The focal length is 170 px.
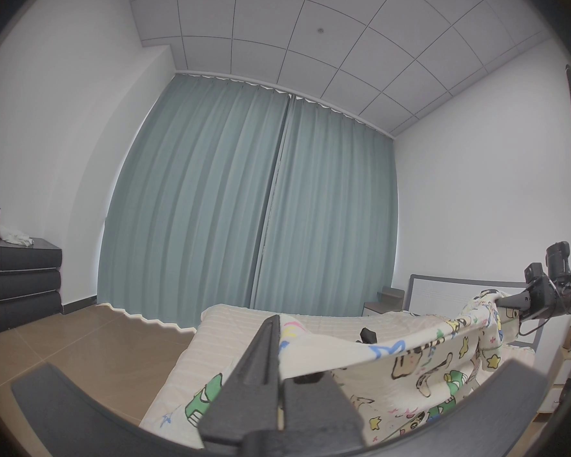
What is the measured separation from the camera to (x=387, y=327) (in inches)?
43.55

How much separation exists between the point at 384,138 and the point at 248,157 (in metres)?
2.127

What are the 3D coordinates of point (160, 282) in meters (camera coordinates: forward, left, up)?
(1.264, 1.141, -0.494)

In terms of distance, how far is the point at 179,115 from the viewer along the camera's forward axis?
1428 millimetres

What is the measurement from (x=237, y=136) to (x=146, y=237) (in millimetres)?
1344

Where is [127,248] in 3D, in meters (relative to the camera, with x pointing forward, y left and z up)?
(1.189, 1.483, -0.188)

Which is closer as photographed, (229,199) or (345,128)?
(229,199)

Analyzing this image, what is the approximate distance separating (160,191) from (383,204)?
2541mm

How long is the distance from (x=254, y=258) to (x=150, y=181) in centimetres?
127.8

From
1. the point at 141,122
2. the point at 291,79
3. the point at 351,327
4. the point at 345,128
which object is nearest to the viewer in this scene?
the point at 351,327

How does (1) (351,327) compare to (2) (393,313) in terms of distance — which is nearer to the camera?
(1) (351,327)

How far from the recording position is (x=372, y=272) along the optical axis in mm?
1825

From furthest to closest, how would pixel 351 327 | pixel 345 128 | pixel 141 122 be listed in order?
pixel 345 128, pixel 141 122, pixel 351 327

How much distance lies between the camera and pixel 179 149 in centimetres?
140.8

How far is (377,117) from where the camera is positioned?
1.965 m

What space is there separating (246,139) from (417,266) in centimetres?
234.5

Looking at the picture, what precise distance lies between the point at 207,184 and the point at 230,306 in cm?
110.2

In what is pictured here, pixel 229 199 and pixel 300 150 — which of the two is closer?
pixel 229 199

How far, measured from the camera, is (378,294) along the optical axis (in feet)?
6.066

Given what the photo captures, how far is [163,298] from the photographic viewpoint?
1.255m

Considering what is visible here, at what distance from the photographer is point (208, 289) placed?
136.2 cm

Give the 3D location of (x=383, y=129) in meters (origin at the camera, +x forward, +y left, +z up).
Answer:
(2.144, -1.517, 1.532)

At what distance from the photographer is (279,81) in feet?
5.558
